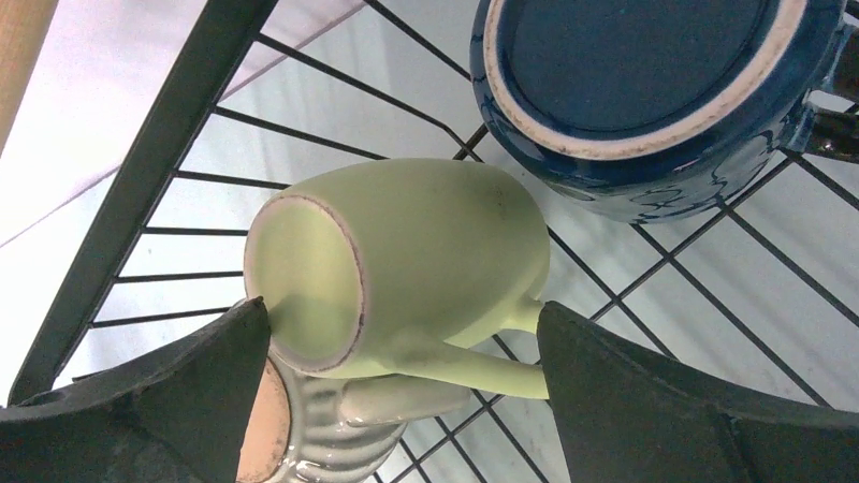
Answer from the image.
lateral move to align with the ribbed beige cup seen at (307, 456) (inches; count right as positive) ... -1.4
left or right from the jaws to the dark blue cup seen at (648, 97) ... right
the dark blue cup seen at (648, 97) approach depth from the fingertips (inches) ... 0.6
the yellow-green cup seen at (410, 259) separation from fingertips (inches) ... 1.0
